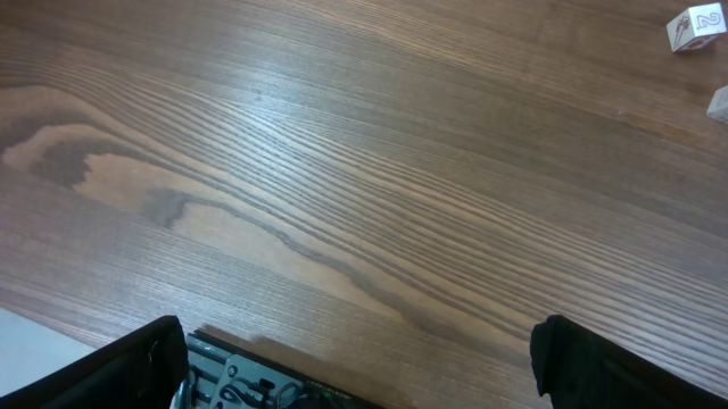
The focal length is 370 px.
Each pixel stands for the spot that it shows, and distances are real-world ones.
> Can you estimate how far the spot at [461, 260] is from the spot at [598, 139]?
Straight line: 18.9 centimeters.
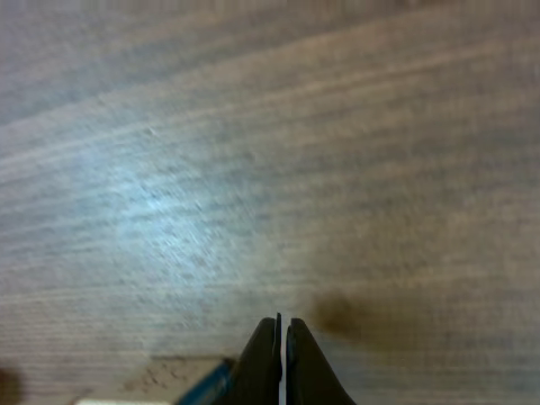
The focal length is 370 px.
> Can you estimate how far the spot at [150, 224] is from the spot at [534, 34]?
Straight line: 12.2 centimeters.
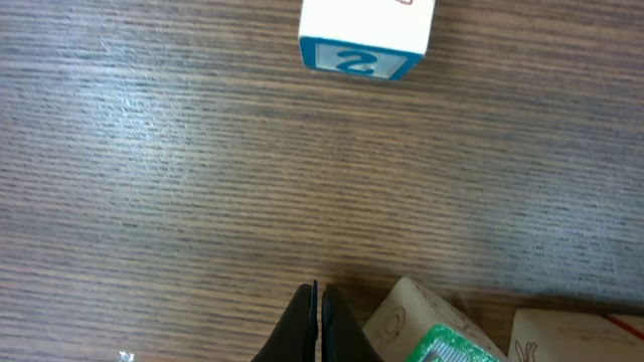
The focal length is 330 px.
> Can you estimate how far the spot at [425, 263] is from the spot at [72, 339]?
Straight line: 12.3 centimeters.
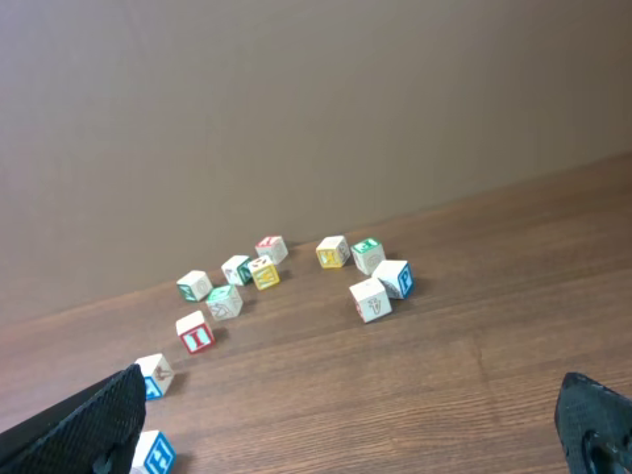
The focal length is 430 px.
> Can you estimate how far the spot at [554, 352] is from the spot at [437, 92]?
Straight line: 37.0 centimeters.
